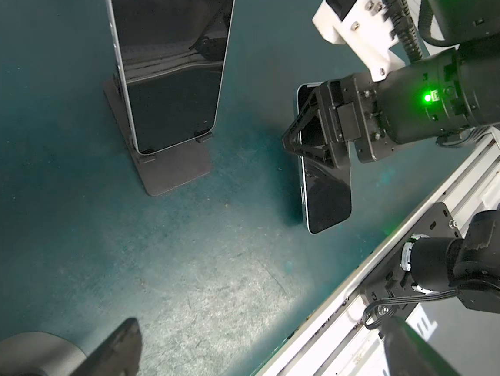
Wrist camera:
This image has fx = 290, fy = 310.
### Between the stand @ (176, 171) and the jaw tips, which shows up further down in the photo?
the jaw tips

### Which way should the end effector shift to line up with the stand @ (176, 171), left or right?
left

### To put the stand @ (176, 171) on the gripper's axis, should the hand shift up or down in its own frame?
down

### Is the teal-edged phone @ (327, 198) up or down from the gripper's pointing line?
down

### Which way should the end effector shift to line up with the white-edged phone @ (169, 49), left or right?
left

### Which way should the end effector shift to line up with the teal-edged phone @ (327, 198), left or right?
right

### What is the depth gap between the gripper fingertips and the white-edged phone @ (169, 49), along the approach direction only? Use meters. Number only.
0.130

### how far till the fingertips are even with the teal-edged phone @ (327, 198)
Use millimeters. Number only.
221

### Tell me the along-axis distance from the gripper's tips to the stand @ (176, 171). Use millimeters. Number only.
198

